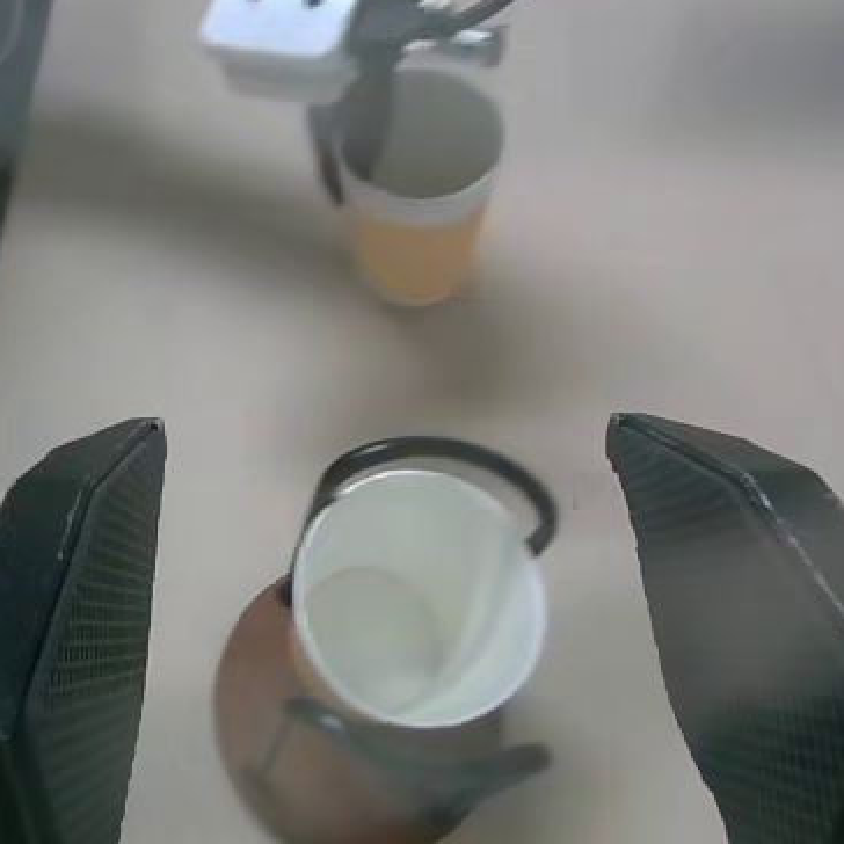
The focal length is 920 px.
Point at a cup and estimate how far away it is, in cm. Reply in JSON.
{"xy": [413, 205], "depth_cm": 34.6}
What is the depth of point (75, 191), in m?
0.438
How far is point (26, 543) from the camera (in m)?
0.072
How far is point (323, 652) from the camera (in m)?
0.329
